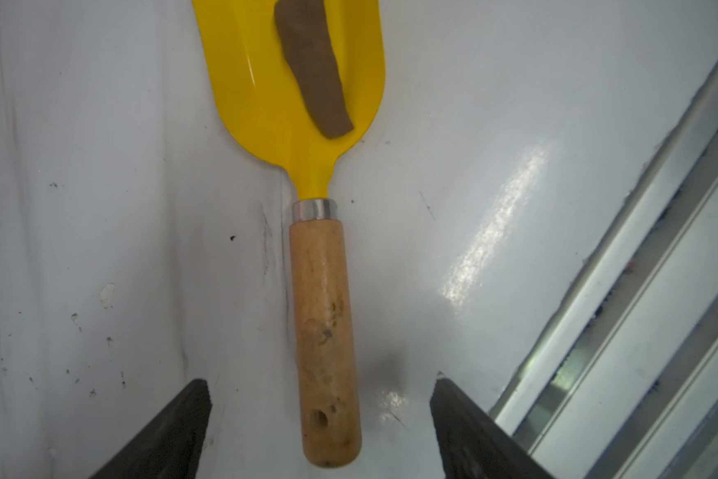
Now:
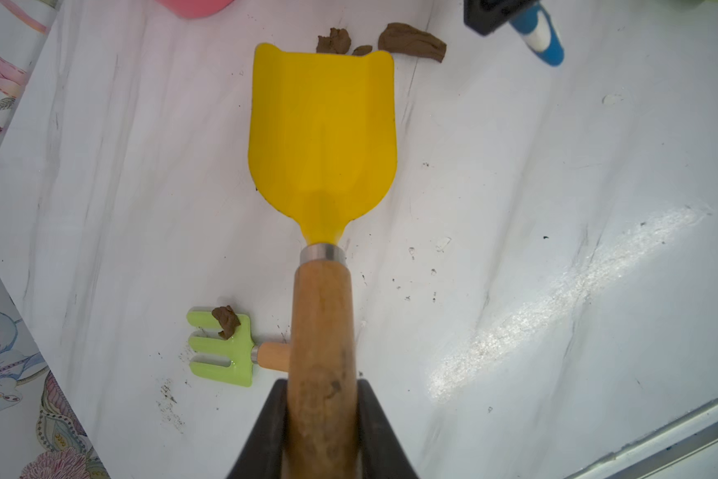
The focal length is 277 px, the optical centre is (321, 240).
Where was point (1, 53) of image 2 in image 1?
out of view
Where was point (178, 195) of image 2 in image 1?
out of view
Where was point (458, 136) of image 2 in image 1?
[76, 131]
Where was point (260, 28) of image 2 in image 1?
out of view
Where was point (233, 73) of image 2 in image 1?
out of view
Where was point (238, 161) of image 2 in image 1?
out of view
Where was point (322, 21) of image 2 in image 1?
out of view
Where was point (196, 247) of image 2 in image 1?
out of view
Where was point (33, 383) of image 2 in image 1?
out of view
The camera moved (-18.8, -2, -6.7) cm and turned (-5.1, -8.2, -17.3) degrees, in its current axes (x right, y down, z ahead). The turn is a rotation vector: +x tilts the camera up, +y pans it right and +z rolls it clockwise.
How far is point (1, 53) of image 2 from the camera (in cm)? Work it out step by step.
In image 1: out of view, so can't triangulate
Depth: about 38.9 cm
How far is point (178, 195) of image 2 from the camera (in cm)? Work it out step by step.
In image 1: out of view, so can't triangulate
Depth: about 31.0 cm
